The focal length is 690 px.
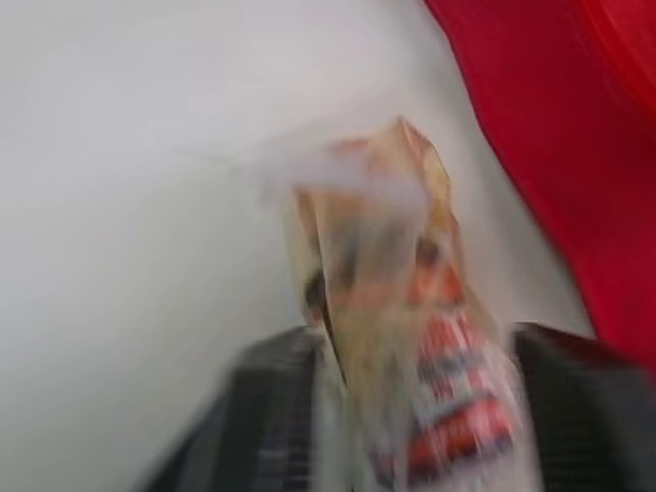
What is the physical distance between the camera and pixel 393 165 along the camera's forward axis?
117mm

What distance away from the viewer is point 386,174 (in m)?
0.12

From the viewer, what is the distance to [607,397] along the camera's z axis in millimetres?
70

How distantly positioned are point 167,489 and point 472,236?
85mm

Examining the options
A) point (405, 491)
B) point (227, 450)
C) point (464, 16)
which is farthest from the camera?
point (464, 16)

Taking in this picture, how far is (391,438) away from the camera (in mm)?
102

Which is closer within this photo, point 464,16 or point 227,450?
point 227,450

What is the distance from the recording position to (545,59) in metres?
0.14

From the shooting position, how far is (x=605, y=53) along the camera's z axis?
0.14 metres

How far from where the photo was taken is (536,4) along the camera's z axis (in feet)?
0.46

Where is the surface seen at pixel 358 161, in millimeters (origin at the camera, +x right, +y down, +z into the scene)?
(5, -14, 119)

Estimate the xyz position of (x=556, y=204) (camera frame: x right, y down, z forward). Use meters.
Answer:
(0.044, -0.008, 0.133)

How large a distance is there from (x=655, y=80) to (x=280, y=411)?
10.3 cm

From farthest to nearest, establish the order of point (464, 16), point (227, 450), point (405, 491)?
point (464, 16), point (405, 491), point (227, 450)

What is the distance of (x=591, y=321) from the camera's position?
0.13 m

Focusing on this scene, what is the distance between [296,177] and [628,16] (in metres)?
0.07

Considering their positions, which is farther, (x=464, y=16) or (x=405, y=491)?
(x=464, y=16)

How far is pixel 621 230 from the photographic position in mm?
128

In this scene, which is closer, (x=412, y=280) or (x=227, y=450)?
(x=227, y=450)

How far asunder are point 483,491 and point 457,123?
0.241 ft

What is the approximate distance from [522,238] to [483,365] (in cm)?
3.9

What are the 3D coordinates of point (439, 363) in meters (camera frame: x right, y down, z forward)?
(0.017, 0.018, 0.103)

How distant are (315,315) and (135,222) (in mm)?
42
